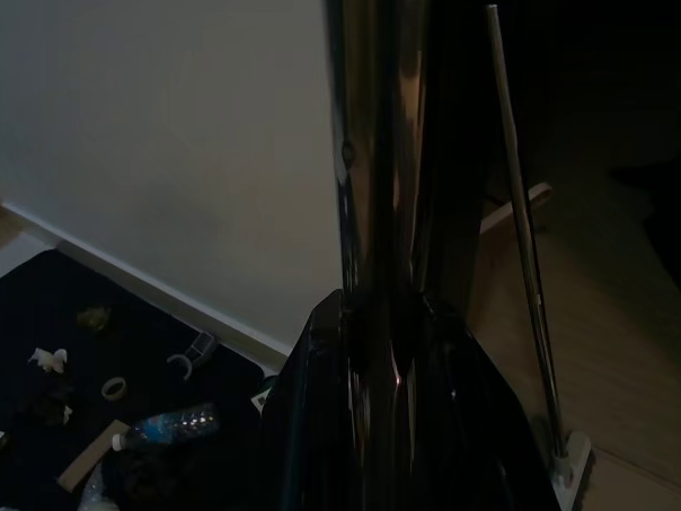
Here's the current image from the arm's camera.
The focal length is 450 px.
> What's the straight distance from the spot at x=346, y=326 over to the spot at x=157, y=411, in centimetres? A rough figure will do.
around 89 cm
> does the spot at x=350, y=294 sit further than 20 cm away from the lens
no
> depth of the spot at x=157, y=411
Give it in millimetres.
around 866 mm
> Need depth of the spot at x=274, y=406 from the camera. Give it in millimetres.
around 73 mm
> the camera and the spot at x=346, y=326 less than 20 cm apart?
yes
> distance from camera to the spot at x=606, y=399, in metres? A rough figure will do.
around 0.85 m
